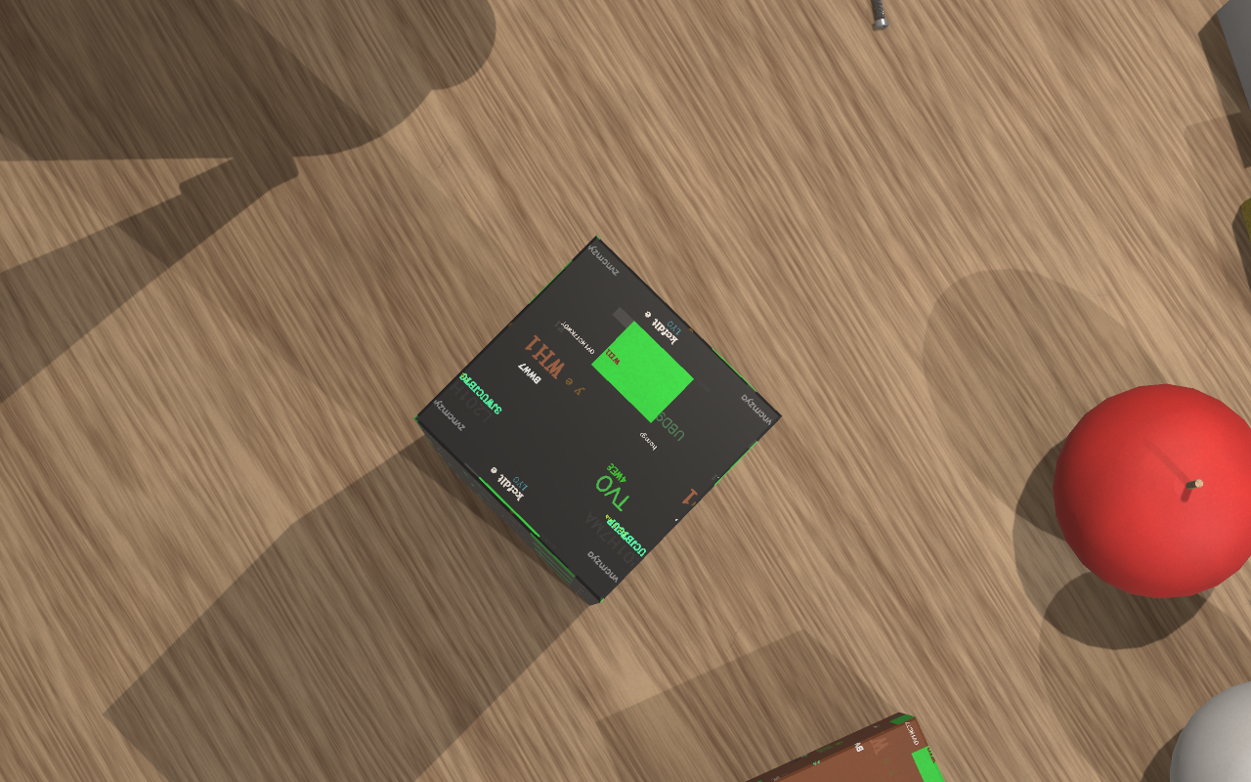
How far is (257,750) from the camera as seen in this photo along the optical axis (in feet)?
2.431

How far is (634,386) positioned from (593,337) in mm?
17

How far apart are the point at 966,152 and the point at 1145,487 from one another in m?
0.142

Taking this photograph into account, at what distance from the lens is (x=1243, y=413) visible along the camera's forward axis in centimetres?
76.3

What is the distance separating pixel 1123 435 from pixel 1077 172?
4.39 inches

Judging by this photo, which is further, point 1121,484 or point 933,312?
point 933,312

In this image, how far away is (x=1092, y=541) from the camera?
710 millimetres

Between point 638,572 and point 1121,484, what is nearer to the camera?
point 1121,484

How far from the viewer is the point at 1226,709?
2.319 feet

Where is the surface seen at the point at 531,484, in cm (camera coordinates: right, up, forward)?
(-2.4, -2.4, 57.1)

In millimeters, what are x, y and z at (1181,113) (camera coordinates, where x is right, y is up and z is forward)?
(194, 97, 773)

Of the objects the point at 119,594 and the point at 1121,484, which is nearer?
the point at 1121,484

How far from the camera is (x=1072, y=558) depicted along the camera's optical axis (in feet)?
2.481

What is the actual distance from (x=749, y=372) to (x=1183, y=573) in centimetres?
15.9

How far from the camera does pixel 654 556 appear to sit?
0.752 metres

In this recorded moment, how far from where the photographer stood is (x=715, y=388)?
57.5cm

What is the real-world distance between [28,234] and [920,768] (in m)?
0.349

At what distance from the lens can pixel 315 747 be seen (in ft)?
2.433

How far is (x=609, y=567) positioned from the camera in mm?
569

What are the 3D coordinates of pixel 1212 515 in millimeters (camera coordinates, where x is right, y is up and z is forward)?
(184, -39, 695)

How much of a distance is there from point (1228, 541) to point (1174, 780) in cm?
8.1
